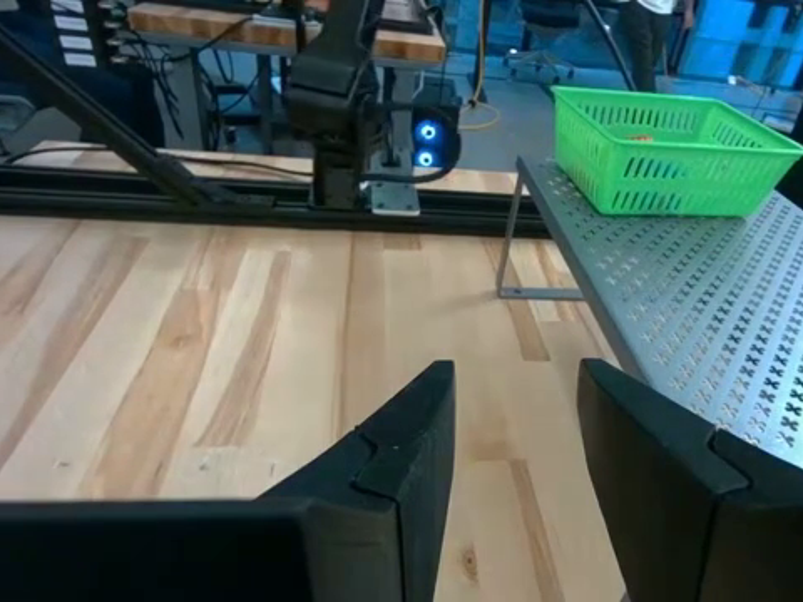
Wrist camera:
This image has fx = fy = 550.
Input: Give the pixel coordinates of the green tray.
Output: (676, 147)
